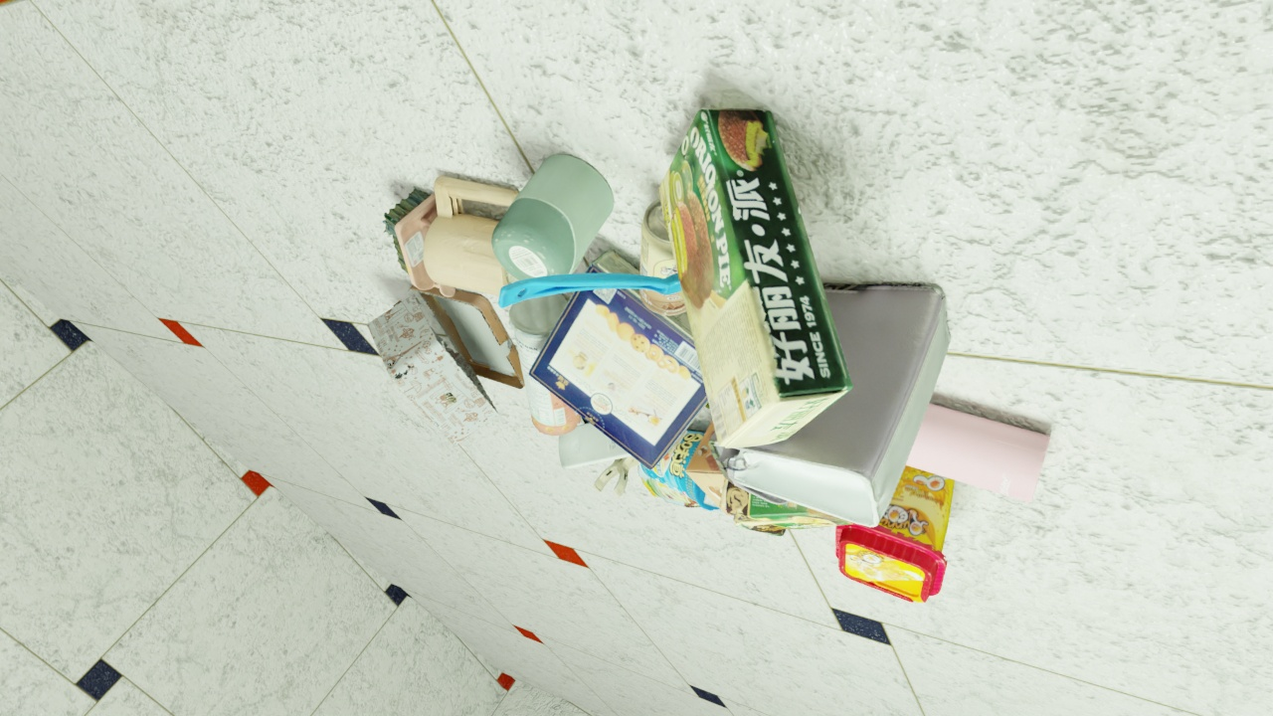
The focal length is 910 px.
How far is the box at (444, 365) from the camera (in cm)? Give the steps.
Edges: (402, 297), (495, 412)
Real size across the view ≈ 20.1 cm
Apparent size = √((495 − 402)² + (412 − 297)²) = 148 px
Distance = focal length × real size / apparent size = 910 × 20.1 / 148 = 123.6 cm
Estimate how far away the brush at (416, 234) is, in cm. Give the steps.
Edges: (415, 189), (437, 294)
Real size across the view ≈ 12.5 cm
Apparent size = √((437 − 415)² + (294 − 189)²) = 107 px
Distance = focal length × real size / apparent size = 910 × 12.5 / 107 = 106.3 cm
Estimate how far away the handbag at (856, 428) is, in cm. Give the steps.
Edges: (898, 283), (810, 509)
Real size across the view ≈ 20.8 cm
Apparent size = √((898 − 810)² + (509 − 283)²) = 243 px
Distance = focal length × real size / apparent size = 910 × 20.8 / 243 = 77.9 cm
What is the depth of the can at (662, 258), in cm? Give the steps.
Edges: (652, 202), (676, 316)
Real size across the view ≈ 10.9 cm
Apparent size = √((676 − 652)² + (316 − 202)²) = 116 px
Distance = focal length × real size / apparent size = 910 × 10.9 / 116 = 85.5 cm
